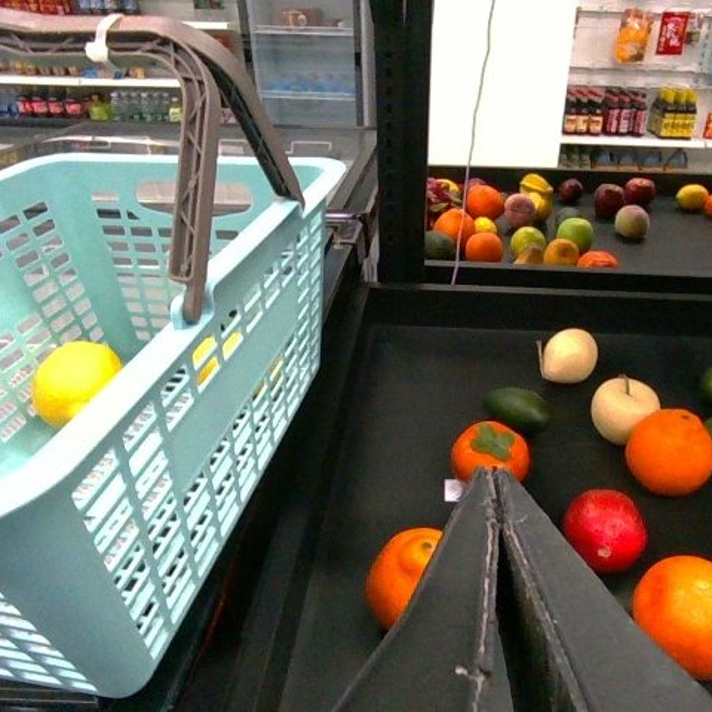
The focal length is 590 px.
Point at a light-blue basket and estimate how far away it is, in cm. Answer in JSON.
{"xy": [153, 490], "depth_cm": 28.1}
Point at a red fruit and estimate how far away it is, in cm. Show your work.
Position in the image: (605, 528)
Edges: (578, 495), (635, 561)
Size in the image = √((635 - 578)² + (561 - 495)²) = 87 px
Actual size ≈ 7.9 cm
Depth = focal length × actual size / size in the image = 590 × 7.9 / 87 = 53.6 cm
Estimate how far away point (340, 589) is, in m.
0.55
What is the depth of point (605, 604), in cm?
6.9
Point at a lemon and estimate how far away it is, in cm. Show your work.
Position in the image: (76, 380)
Edges: (35, 412), (103, 344)
Size in the image = √((103 - 35)² + (412 - 344)²) = 96 px
Actual size ≈ 7.2 cm
Depth = focal length × actual size / size in the image = 590 × 7.2 / 96 = 44.2 cm
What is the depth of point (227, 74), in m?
0.28
